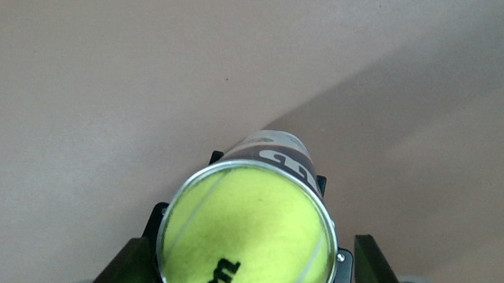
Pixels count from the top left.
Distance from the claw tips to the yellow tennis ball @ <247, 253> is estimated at 2.6 cm.
